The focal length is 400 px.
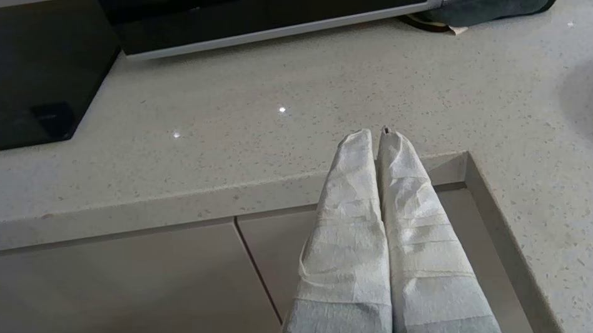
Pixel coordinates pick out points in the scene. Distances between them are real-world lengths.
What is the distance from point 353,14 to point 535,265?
0.352 m

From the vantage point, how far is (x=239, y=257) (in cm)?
42.0

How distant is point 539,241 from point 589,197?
2.30 inches

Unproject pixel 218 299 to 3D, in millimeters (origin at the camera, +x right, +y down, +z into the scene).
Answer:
(-89, 154, 475)

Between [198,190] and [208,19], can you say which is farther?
[208,19]

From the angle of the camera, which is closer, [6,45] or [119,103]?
[119,103]

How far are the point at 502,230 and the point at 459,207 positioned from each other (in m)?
0.063

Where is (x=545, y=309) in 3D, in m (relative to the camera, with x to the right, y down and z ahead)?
(0.150, 0.087, 0.228)

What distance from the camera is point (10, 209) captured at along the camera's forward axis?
0.389 meters

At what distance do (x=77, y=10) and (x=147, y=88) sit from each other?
1.168 ft

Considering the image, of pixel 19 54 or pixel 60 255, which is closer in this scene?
pixel 60 255

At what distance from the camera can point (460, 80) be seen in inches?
15.44

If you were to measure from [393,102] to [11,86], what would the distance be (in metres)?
0.502

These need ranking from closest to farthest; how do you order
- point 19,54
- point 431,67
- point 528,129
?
point 528,129 → point 431,67 → point 19,54

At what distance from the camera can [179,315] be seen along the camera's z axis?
492 millimetres

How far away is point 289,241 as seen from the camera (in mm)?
405

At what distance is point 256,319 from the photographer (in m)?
0.519

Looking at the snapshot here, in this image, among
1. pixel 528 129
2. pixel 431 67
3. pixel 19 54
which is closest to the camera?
pixel 528 129

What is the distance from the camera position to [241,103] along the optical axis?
44.0 cm

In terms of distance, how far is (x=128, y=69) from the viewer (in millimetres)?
543

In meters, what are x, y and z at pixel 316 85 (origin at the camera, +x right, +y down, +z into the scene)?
(0.022, -0.087, 0.436)

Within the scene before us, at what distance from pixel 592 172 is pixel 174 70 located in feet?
1.508

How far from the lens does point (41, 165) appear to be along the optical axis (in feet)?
1.406
